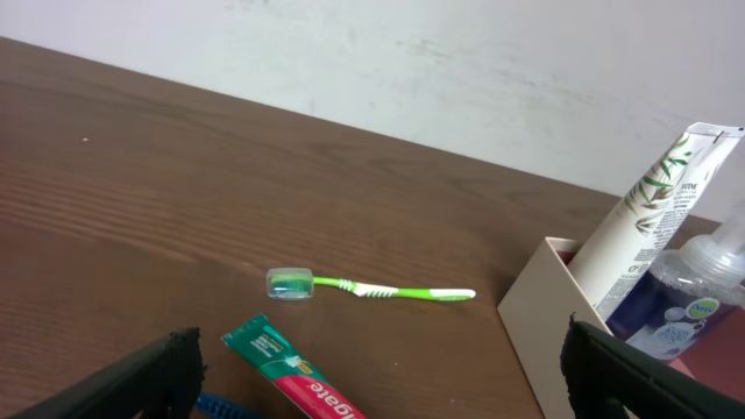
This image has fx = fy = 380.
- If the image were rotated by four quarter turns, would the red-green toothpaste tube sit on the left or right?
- Left.
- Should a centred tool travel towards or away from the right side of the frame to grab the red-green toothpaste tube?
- Away from.
